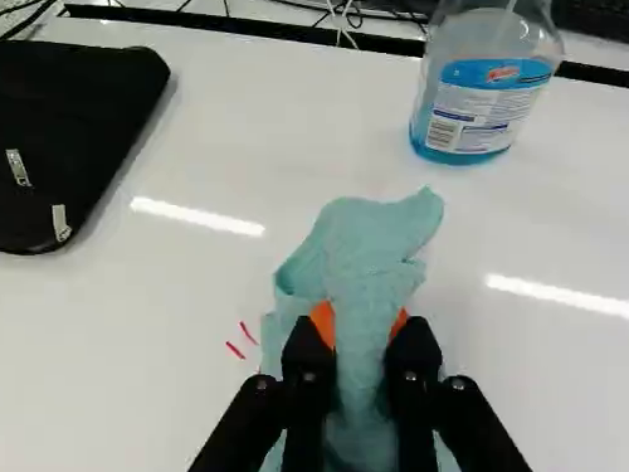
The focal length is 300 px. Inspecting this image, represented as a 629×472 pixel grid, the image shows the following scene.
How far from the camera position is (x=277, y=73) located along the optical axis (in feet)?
1.36

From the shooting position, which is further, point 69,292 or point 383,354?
point 69,292

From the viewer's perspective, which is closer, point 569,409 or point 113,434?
point 569,409

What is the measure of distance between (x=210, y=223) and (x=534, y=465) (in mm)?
351

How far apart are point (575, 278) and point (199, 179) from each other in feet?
1.30

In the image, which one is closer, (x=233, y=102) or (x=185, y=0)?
(x=233, y=102)

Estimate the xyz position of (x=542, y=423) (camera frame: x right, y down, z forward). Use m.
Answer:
(0.179, 0.148, 0.203)

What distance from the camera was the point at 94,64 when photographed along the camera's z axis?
0.38 metres

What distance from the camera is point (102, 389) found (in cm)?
26.5

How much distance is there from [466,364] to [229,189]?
0.29 m

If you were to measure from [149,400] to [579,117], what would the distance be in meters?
0.54

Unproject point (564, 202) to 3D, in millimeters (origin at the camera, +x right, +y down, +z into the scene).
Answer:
(262, -37, 284)

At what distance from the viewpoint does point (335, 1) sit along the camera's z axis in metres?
0.44

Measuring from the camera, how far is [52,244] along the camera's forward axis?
0.31m

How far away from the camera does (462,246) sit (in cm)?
27.9

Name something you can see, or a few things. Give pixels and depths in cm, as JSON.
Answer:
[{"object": "table", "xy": [623, 447], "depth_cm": 18.5}, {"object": "black case", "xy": [44, 132], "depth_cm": 33.3}]

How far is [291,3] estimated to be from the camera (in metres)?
0.47

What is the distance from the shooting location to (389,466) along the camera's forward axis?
0.11m
